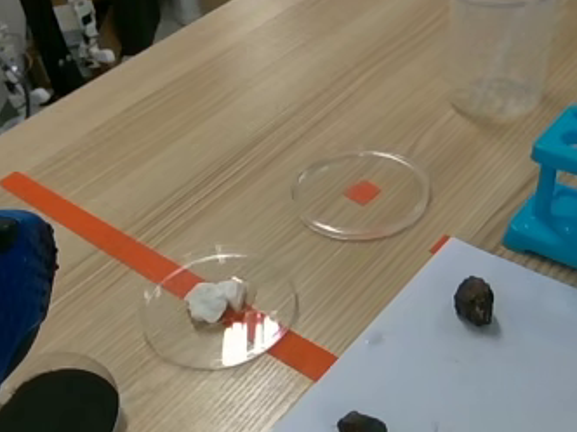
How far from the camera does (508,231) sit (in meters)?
0.407

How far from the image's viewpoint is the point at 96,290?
1.393 feet

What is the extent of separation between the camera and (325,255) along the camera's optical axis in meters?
0.427

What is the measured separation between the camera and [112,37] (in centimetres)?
237.7

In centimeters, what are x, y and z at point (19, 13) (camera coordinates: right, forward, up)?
(-80.1, 201.1, 60.7)

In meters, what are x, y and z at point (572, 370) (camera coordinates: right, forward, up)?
(0.141, 0.344, -0.077)

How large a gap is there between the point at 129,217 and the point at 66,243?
0.047 meters

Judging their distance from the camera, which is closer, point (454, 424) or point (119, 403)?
point (454, 424)

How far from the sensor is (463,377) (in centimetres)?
34.6

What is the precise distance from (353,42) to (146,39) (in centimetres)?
198.7

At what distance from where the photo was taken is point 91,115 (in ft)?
1.946

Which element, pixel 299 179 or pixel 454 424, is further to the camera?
pixel 299 179

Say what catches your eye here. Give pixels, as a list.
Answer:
- clear beaker (506, 39)

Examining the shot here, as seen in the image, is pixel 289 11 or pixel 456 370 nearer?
pixel 456 370

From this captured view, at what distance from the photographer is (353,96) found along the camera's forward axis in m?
0.569

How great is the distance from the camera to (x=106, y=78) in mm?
643

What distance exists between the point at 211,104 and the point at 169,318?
0.241 m

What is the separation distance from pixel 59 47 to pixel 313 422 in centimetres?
193.0
